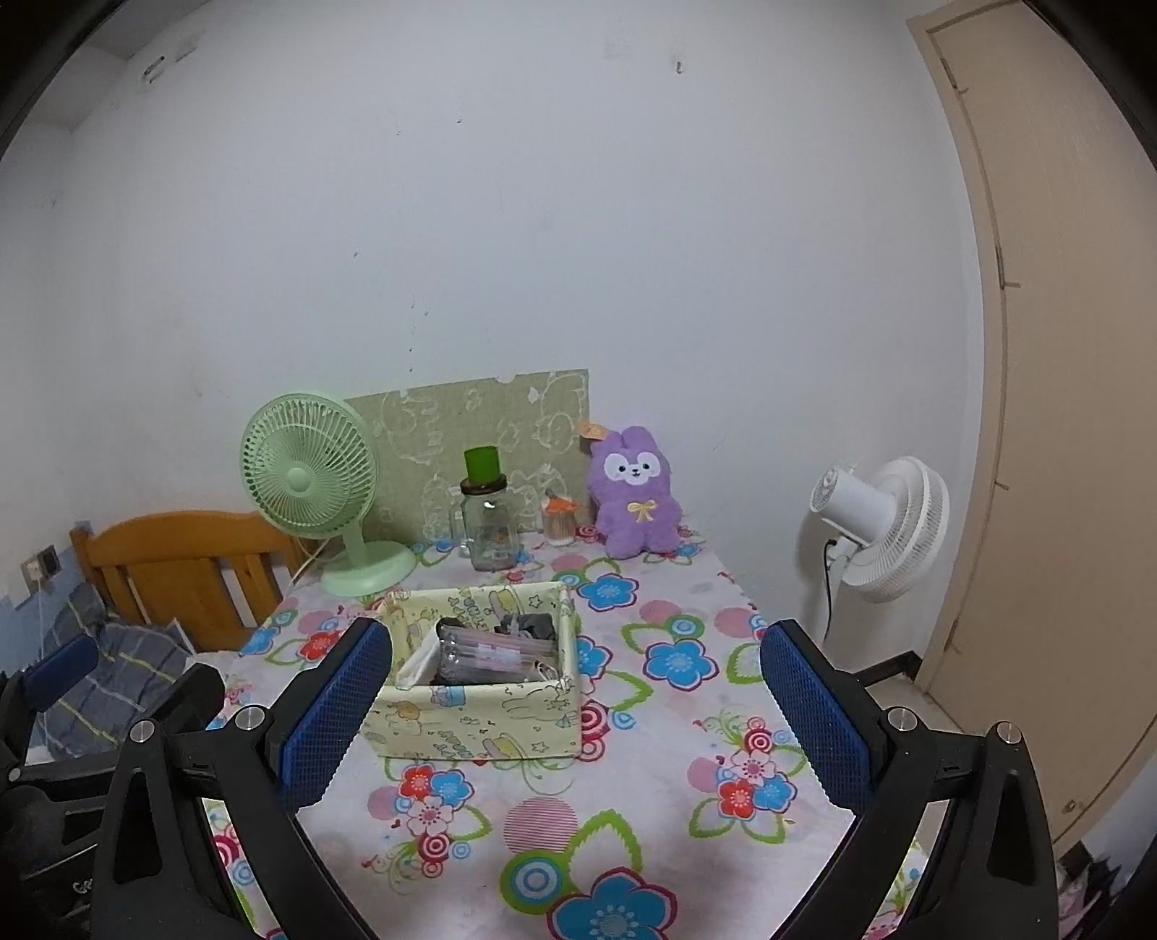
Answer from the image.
Prompt: If a divider is placed between the white fan and the purple plush bunny, on which side of it in the image does the white fan end up, right or left?
(A) left
(B) right
Response: B

Prompt: Which way should the white fan slide to reach the nearer side edge of the photo, left or right?
(A) left
(B) right
Response: B

